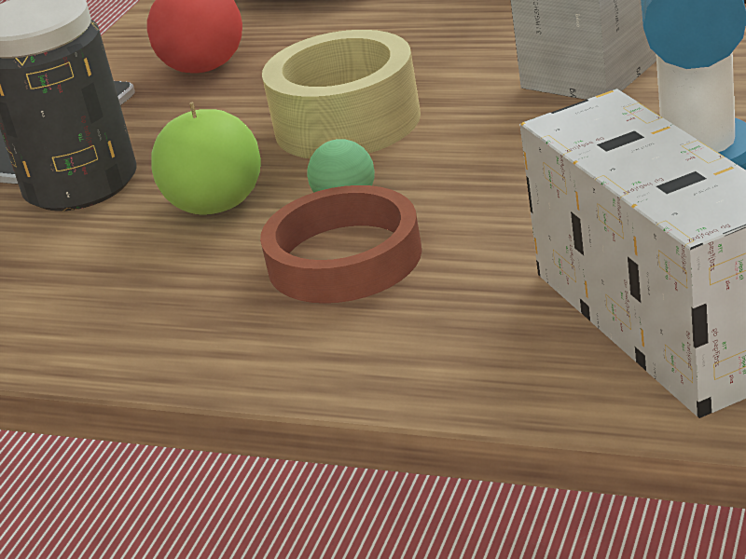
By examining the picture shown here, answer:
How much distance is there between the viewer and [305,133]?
1.01 metres

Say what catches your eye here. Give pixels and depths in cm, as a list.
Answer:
- ball (339,166): 93.5 cm

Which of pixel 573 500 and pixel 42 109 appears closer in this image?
pixel 42 109

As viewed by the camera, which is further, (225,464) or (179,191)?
(225,464)

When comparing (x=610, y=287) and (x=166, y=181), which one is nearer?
(x=610, y=287)

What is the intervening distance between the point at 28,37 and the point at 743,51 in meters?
0.49

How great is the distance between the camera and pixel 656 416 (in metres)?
0.74

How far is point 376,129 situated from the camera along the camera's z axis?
1012 mm

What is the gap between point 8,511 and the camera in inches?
76.49

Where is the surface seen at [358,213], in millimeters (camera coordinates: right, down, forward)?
(-9, -41, 934)

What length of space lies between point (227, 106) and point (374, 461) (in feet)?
1.37

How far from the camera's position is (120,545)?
6.078ft

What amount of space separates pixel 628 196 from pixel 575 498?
1115 millimetres

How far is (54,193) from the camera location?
1005 millimetres

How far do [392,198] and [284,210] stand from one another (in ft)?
0.22

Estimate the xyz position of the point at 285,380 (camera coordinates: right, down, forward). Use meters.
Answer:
(-0.047, 0.055, 0.813)

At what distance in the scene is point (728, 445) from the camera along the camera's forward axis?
2.335ft

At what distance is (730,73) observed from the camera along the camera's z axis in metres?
0.86
